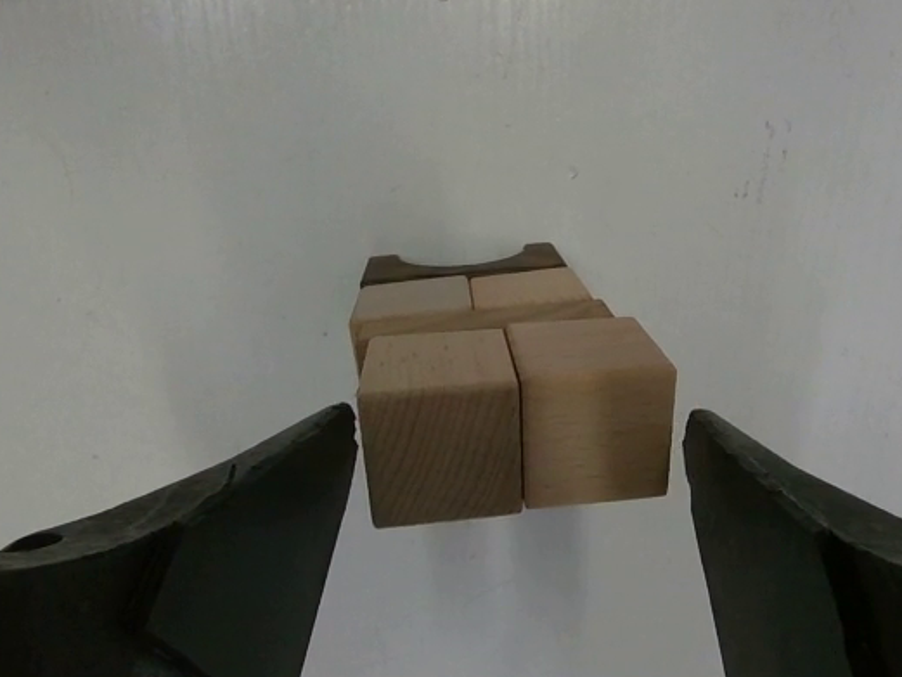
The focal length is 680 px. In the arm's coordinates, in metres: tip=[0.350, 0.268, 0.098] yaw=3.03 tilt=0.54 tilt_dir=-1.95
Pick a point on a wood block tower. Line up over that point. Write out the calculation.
Wood block tower: at (516, 407)
Spot straight below the gripper: (517, 423)
Error right in the image ≈ -0.001 m
Error up in the image ≈ 0.013 m
Image right, in the arm's axes = (cos(yaw), sin(yaw)) = (cos(3.03), sin(3.03)) = (-0.994, 0.111)
Image up, in the arm's axes = (-sin(yaw), cos(yaw)) = (-0.111, -0.994)
Move = error right × image right + error up × image up = -0.001 × (-0.994, 0.111) + 0.013 × (-0.111, -0.994) = (0.000, -0.013) m
Goal = tip + move = (0.350, 0.268) + (0.000, -0.013) = (0.350, 0.255) m
Distance to move = √(0.000² + (-0.013)²) = 0.013 m
Lined up before moving (within 0.02 m)? 0.013 < 0.02, so yes
